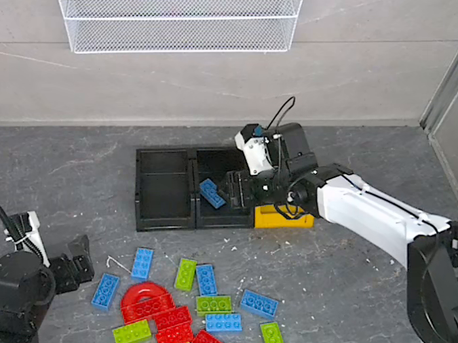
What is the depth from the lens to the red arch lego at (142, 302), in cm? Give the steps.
Edge pixels: (119, 313), (166, 290)
True size ≈ 9.5 cm
Apparent size = √((166 − 119)² + (313 − 290)²) = 52 px
Focal length ≈ 490 px
Distance from the camera = focal length × true size / apparent size = 490 × 9.5 / 52 = 89.5 cm
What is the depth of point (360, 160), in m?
1.16
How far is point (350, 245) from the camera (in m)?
1.01
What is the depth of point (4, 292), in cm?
63.0
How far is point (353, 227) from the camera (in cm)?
65.5
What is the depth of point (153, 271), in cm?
97.2
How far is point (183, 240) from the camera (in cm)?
102.5
